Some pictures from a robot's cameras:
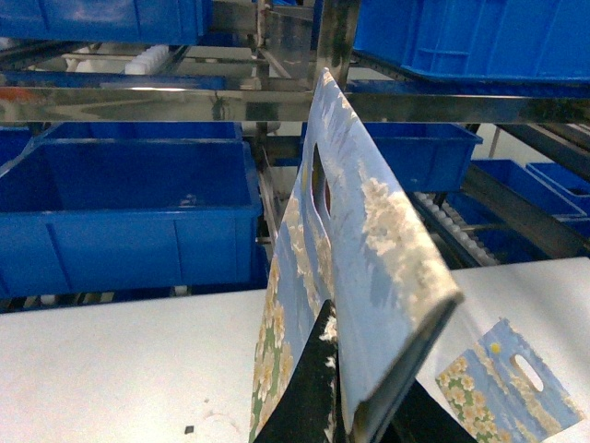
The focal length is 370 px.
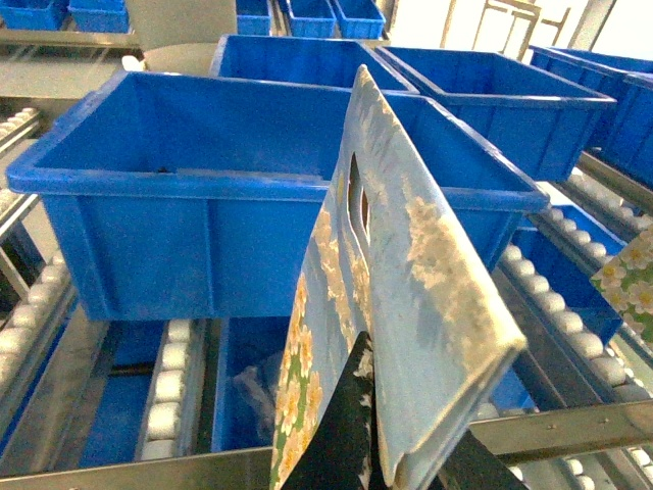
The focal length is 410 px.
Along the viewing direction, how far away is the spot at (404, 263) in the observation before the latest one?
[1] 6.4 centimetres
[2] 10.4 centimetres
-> 1
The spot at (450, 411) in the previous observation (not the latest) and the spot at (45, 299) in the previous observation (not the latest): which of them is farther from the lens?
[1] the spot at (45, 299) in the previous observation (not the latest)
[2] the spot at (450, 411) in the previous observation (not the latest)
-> 1
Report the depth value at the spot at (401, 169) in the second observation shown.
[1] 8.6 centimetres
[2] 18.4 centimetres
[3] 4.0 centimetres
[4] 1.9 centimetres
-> 1
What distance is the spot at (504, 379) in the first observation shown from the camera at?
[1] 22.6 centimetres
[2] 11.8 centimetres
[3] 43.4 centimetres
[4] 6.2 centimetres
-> 3
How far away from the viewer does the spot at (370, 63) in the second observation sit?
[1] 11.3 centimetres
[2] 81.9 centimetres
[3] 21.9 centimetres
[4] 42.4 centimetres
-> 2
